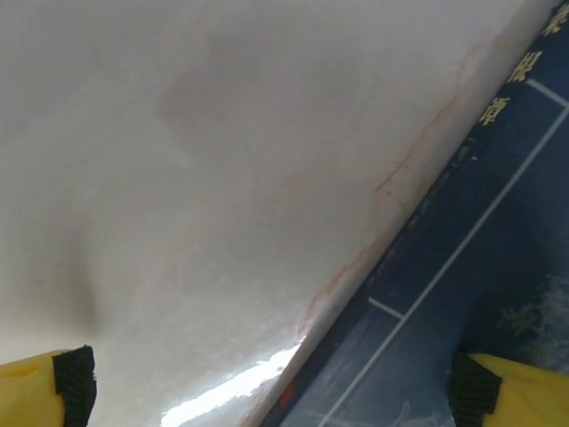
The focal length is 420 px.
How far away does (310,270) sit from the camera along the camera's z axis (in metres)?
0.09

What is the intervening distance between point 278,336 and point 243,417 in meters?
0.03

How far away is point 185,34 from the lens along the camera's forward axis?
0.08 m

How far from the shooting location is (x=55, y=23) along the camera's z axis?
7.7 centimetres

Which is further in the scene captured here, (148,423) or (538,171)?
(148,423)

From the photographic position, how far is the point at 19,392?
0.07 m

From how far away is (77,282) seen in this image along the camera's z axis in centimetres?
9.4

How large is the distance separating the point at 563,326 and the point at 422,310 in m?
0.03

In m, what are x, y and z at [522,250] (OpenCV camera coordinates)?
(0.047, 0.007, 0.085)

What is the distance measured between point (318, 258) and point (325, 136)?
26 millimetres

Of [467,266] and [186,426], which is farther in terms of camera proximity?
[186,426]

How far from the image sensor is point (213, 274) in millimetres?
93

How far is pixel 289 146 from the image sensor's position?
3.33 inches

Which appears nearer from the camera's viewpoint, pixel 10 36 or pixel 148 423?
pixel 10 36

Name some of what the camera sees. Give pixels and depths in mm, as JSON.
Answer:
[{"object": "dark blue book", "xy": [494, 285], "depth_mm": 88}, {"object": "counter", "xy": [140, 126], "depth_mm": 83}]

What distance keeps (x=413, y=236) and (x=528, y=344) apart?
36 mm

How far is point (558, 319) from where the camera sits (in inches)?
3.57

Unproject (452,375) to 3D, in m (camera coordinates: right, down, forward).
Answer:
(0.037, 0.036, 0.095)
